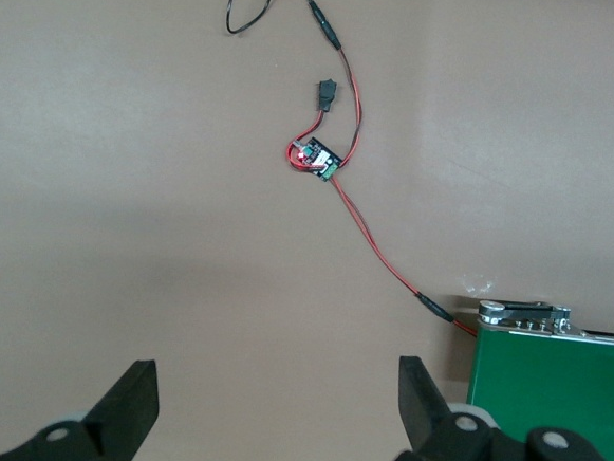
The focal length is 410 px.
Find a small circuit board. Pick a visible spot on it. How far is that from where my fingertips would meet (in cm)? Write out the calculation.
Where the fingertips would meet: pixel (280, 367), depth ≈ 16.4 cm
Small circuit board: pixel (314, 154), depth ≈ 51.6 cm
Ahead = object depth - fingertip depth = 51.6 - 16.4 = 35.2 cm
Right of the fingertips ≈ 2.0 cm
Down from the fingertips ≈ -13.5 cm
Distance = √(ahead² + right² + down²) = √(35.2² + 2.0² + (-13.5)²) = 37.8 cm
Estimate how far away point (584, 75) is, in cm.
51.3
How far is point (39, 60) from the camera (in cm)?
51.9
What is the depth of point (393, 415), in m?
0.556
